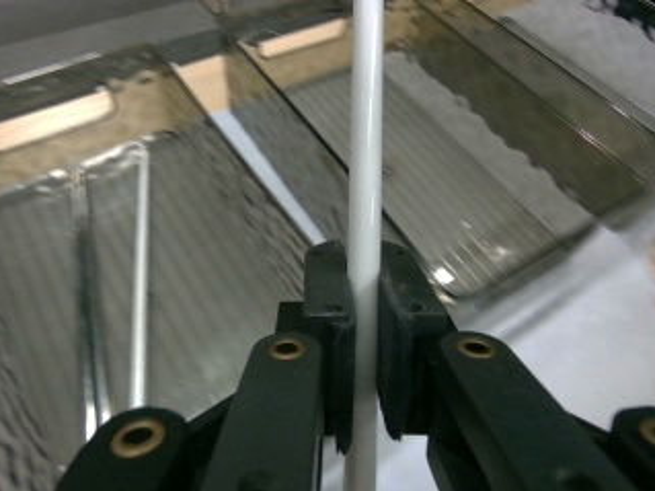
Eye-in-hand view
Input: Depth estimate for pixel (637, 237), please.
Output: Around 0.336 meters.
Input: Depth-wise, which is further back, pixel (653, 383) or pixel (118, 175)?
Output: Pixel (118, 175) sits farther back.
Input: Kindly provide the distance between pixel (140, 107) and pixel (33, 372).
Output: Roughly 0.187 meters.
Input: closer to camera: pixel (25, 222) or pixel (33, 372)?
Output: It looks like pixel (33, 372) is nearer.
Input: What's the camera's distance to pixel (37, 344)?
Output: Looks like 0.245 meters.
